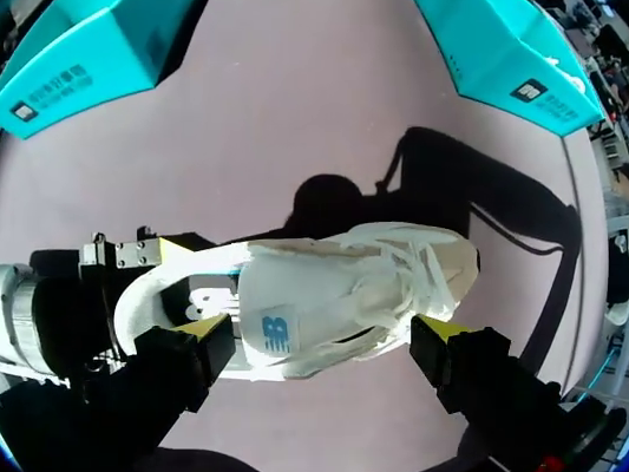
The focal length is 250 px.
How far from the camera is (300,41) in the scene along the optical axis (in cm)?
25.0

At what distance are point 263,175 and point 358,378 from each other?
0.743ft

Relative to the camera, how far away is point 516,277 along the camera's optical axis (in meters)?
0.260

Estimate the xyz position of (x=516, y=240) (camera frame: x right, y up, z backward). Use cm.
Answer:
(28.2, -0.9, -26.5)

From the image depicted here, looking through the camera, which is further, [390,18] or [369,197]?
[390,18]

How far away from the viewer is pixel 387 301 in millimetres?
138

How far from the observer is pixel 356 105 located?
250 millimetres

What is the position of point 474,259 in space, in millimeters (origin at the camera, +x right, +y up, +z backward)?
(140, -21, -185)

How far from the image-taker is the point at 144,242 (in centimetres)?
16.2

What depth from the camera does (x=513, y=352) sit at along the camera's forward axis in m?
0.253

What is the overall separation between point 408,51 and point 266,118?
239 millimetres

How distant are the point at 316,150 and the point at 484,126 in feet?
0.841

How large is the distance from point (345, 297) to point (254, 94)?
0.231 metres

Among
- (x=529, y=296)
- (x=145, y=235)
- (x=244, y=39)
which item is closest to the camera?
(x=145, y=235)

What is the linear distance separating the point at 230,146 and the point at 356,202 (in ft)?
0.456

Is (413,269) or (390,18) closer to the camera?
(413,269)

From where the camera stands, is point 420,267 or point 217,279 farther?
point 217,279

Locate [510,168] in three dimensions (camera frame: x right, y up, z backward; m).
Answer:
(0.289, 0.098, -0.274)

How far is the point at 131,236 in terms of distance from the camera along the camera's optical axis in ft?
0.689

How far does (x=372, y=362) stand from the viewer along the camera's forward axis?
0.228m

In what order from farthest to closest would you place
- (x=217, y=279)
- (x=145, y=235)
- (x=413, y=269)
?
1. (x=145, y=235)
2. (x=217, y=279)
3. (x=413, y=269)

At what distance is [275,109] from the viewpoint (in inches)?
9.39

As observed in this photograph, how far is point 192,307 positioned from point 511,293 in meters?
0.376
